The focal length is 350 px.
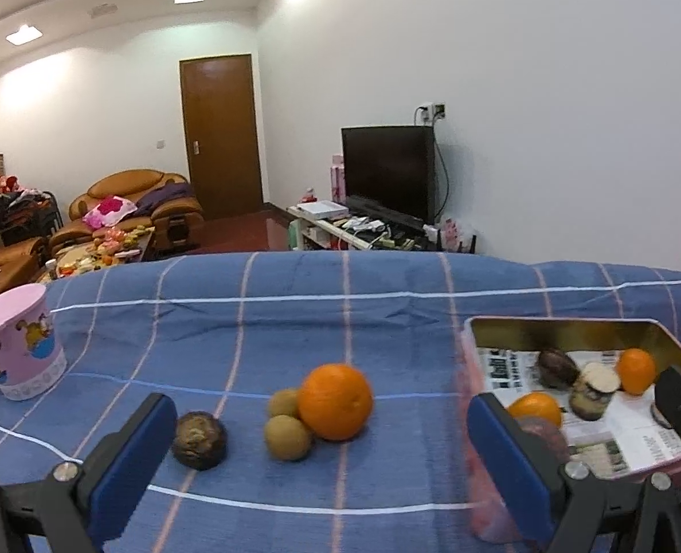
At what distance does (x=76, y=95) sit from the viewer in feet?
9.159

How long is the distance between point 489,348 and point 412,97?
169.4 centimetres

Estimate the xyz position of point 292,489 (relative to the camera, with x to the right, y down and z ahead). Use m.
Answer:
(-0.025, 0.116, 0.165)

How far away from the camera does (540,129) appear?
103.2 centimetres

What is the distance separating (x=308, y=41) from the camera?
2.464 meters

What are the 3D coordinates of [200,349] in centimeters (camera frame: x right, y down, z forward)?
(-11.9, 6.2, 27.7)

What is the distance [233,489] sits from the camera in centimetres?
16.4

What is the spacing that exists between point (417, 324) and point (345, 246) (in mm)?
1551

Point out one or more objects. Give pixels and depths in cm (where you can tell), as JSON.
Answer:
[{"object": "large orange", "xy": [335, 401], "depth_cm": 18.8}, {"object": "worktop", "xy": [273, 552], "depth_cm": 12.8}, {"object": "pink cartoon mug", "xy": [18, 349]}]

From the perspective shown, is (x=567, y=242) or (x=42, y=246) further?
(x=42, y=246)

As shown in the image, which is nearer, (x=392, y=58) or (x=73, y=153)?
(x=392, y=58)

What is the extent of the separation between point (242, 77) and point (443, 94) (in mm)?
3261

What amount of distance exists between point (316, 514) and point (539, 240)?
128.9 cm

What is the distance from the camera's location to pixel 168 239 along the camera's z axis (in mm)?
2913

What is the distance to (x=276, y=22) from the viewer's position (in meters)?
2.961

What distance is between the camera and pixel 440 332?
0.272 metres

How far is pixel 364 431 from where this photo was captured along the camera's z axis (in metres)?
0.206

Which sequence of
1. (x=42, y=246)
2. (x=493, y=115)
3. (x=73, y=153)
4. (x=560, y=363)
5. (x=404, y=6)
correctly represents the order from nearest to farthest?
(x=560, y=363)
(x=493, y=115)
(x=404, y=6)
(x=42, y=246)
(x=73, y=153)
